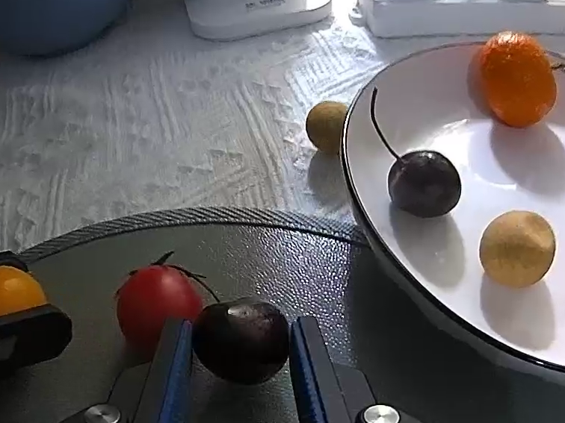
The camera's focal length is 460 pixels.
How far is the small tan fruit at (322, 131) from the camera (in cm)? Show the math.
Real size ~ 2.3 cm
Edges: (319, 151), (329, 100)
Size in the image = sqrt((329 - 319)**2 + (151 - 100)**2) = 52 px
Distance = focal length * real size / size in the image = 460 * 2.3 / 52 = 20.3 cm
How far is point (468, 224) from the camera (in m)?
0.159
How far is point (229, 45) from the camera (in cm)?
28.5
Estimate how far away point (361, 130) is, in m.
0.171
